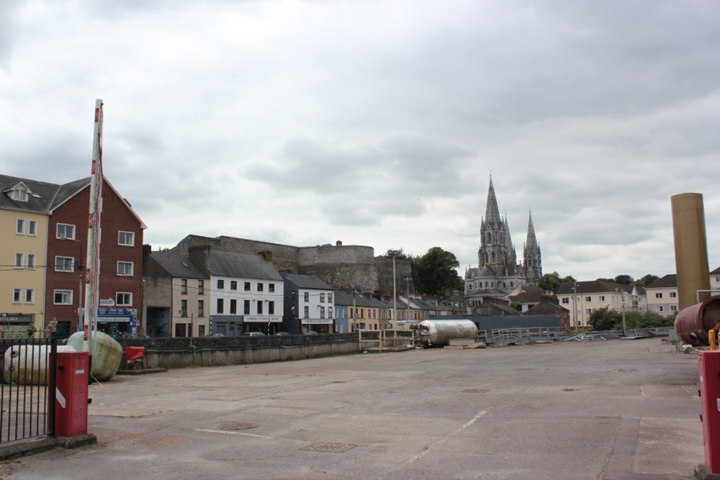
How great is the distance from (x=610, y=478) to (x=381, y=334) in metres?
38.5

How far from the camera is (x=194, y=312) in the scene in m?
61.1

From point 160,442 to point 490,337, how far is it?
5202 cm

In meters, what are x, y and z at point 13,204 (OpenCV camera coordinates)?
(-25.63, -2.61, 44.69)

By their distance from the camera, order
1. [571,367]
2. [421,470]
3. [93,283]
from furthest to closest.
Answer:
1. [571,367]
2. [93,283]
3. [421,470]

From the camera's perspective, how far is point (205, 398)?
14.7 metres

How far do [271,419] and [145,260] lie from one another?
52.2 meters

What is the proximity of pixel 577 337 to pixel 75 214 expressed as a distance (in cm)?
4666

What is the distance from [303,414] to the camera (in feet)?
38.1

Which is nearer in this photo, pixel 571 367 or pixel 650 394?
pixel 650 394

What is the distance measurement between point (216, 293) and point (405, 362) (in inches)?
1558

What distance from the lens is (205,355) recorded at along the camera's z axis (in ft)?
95.7

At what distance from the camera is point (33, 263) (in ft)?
148

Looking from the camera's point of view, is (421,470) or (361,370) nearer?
(421,470)

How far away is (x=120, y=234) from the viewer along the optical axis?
51.0m

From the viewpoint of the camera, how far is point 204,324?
62562 mm

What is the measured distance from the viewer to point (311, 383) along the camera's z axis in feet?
59.9

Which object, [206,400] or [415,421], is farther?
[206,400]

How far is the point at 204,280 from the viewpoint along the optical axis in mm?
62906

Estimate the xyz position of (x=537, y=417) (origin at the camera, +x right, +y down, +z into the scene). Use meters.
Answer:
(3.19, 3.19, 10.88)

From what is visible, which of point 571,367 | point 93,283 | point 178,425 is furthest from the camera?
point 571,367

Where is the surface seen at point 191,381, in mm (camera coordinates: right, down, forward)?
(-5524, 4660, 19859)

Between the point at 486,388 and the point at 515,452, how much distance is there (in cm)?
772
